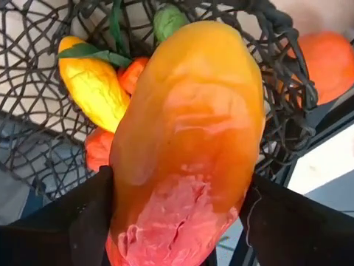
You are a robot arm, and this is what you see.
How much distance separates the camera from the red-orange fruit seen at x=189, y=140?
Looks like 7.9 centimetres.
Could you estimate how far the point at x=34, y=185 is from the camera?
Looks like 29.4 centimetres.
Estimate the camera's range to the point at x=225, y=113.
It's roughly 8.0 centimetres from the lens.
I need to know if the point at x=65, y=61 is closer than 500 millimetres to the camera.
Yes.
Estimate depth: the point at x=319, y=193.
45.1 centimetres.
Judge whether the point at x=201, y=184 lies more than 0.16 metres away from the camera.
No.
